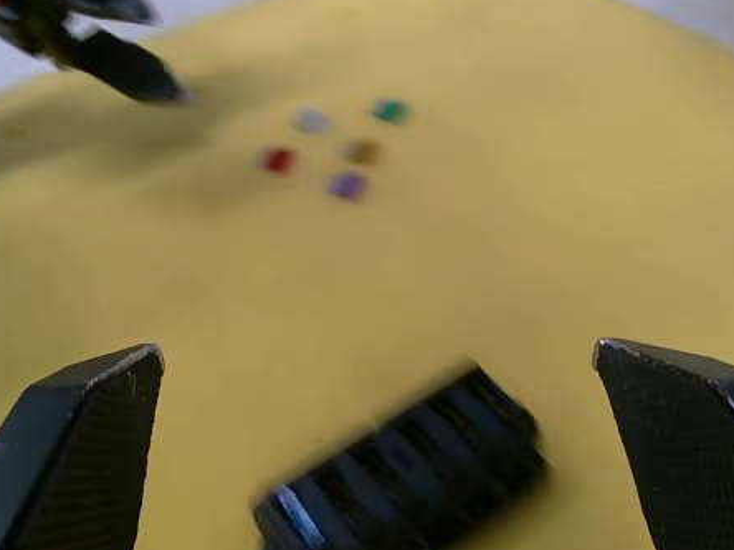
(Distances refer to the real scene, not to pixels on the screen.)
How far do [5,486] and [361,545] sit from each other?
0.138 m

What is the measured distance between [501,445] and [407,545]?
42 mm

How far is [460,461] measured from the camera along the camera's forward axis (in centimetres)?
19.8

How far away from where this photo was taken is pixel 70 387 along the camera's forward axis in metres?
0.072

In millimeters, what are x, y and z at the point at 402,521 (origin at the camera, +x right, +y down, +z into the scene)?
(10, 71, 186)

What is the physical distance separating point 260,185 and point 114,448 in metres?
0.293

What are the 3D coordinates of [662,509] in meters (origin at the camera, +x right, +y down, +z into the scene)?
(0.039, 0.031, 0.087)

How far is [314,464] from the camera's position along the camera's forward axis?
197 millimetres

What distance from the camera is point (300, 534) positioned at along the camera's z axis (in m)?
0.181

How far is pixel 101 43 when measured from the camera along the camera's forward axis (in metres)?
0.365

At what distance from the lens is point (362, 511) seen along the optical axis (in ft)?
0.614

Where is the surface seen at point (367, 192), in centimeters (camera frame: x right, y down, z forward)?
(0.0, -4.3, 35.1)

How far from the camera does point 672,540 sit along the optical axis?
8.4cm

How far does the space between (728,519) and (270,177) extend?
31.7cm

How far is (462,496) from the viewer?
0.642 ft

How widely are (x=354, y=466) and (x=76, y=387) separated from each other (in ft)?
0.446

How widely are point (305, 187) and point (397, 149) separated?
0.061 m

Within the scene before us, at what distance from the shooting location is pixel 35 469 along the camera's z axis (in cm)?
6.0
